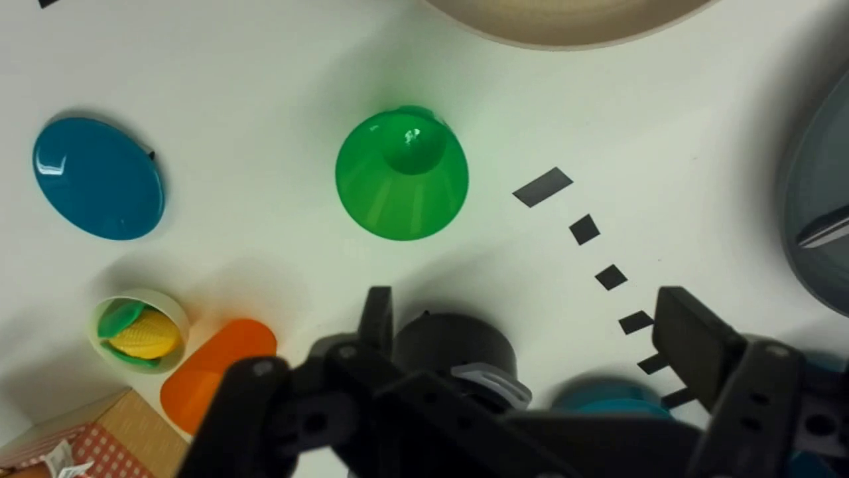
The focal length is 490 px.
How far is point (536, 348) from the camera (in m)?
0.434
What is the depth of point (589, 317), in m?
0.414
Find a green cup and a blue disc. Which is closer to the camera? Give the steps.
Green cup: at (402, 199), depth: about 31.4 cm
Blue disc: at (100, 178), depth: about 36.4 cm
Depths: 31.4 < 36.4
Closer to the camera: green cup
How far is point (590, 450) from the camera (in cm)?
8.6
